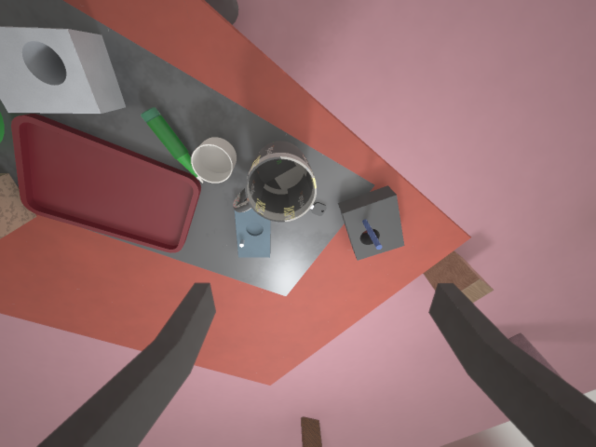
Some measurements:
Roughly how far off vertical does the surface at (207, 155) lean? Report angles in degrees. Roughly 90 deg.
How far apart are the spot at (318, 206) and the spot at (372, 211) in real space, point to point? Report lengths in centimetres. Roughly 7.4 cm.
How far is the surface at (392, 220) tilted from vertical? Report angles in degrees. Roughly 90 deg.
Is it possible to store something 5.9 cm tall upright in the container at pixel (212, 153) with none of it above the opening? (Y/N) N.
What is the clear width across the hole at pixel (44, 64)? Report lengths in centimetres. Roughly 3.1 cm.
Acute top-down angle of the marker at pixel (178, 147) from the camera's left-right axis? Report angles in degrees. Roughly 64 deg.
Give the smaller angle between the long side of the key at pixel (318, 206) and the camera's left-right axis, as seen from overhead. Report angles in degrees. Roughly 25 deg.
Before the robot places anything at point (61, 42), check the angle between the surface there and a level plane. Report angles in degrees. Roughly 0 deg.
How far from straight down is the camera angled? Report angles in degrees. Roughly 33 deg.
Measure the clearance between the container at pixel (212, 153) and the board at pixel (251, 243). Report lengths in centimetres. Roughly 4.1 cm.
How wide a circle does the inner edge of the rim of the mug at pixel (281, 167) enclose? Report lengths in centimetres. Roughly 6.8 cm.
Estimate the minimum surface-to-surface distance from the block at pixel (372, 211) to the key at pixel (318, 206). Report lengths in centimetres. Roughly 1.7 cm.
